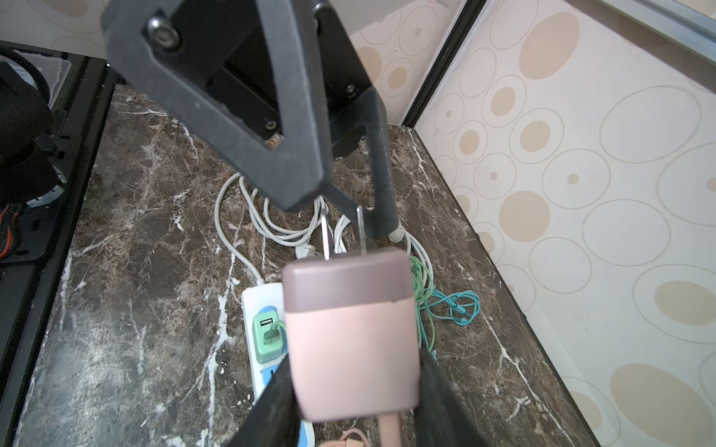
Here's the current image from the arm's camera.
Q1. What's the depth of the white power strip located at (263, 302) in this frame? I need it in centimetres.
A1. Estimated at 32.2 centimetres.

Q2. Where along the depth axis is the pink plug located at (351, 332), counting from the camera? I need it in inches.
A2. Its depth is about 3.0 inches.

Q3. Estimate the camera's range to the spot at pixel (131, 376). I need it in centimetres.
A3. Roughly 26.4 centimetres from the viewpoint.

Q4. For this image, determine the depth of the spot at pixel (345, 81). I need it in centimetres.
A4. Depth: 13.4 centimetres.

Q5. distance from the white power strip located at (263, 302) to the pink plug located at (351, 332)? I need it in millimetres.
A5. 282 millimetres

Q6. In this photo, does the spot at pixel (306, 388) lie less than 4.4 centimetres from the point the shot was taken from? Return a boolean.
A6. false

